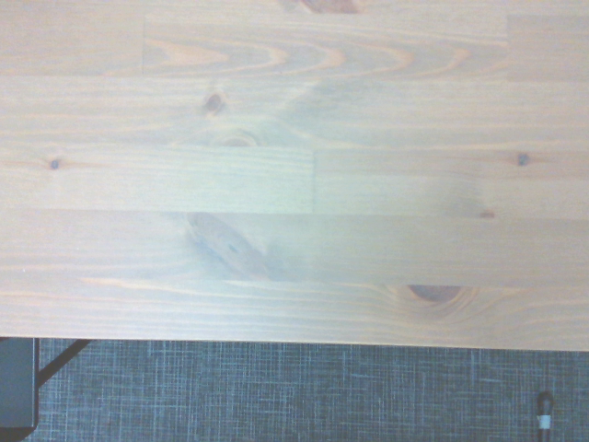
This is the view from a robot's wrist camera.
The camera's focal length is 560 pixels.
The nearer to the camera, of the surface at (x=127, y=419) and the surface at (x=190, y=267), is the surface at (x=190, y=267).
The nearer to the camera, of the surface at (x=193, y=15) and the surface at (x=256, y=363), is the surface at (x=193, y=15).
As the crow flies, the surface at (x=414, y=244) to the surface at (x=256, y=363) is 36.8 inches.
